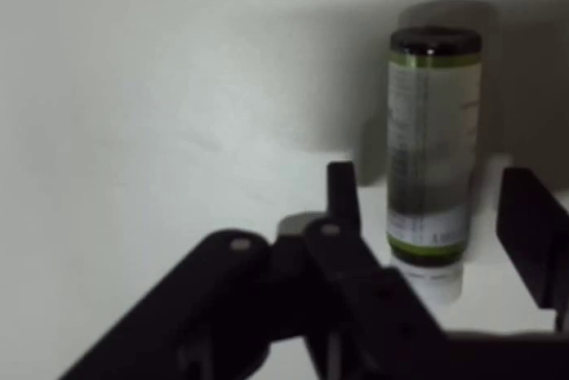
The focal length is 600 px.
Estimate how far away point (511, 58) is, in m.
0.166
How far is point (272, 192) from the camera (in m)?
0.192
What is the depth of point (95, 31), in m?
0.185
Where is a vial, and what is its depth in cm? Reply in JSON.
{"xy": [437, 53], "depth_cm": 14.9}
